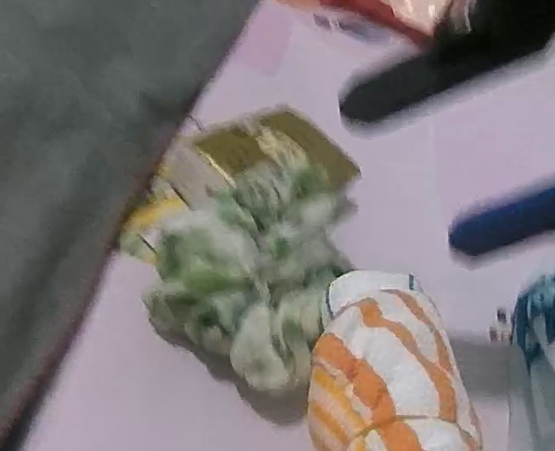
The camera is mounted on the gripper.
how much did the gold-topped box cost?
Can't tell, no price is visible.
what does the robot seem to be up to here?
Possibly picking up or sorting items, though nothing is gripped yet.
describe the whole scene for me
A pale pink surface holds a bunched-up green and white fabric item next to a gold-topped box, with a white and orange patterned rounded item in front. A dark grey area covers the left side, and a black and a dark blue finger-like bar reach in from the right. Parts of other items show at the top and right edges, and the image is a bit blurry.
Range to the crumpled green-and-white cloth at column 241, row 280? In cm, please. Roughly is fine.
22 cm.
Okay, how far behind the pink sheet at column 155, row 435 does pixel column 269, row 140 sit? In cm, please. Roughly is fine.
9 cm.
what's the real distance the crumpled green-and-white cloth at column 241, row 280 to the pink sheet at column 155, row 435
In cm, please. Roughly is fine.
6 cm.
